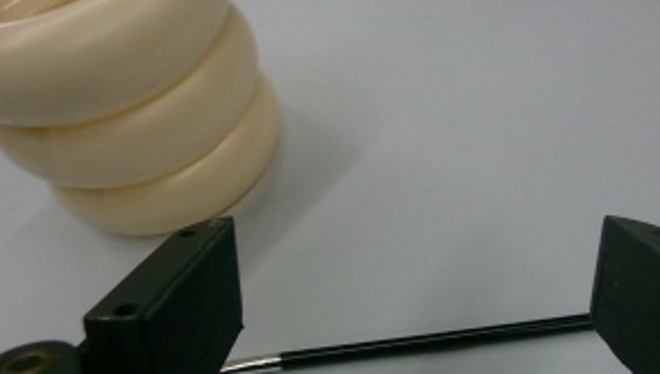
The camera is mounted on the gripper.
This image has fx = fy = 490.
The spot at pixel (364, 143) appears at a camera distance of 22.5 centimetres.
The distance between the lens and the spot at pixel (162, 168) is 17.9 centimetres.
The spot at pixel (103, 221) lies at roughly 20.0 centimetres from the camera.
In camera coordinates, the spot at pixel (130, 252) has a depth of 21.2 centimetres.
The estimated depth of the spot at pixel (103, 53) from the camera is 14.3 centimetres.
